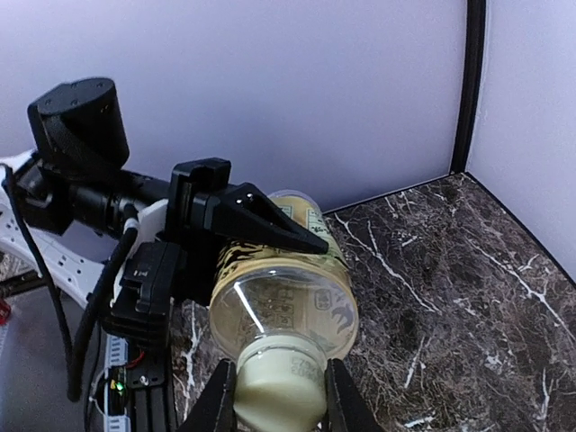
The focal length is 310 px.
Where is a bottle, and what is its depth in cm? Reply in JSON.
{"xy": [284, 310], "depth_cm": 12.2}
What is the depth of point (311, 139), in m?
0.56
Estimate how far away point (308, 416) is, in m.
0.08
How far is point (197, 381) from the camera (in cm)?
40.4
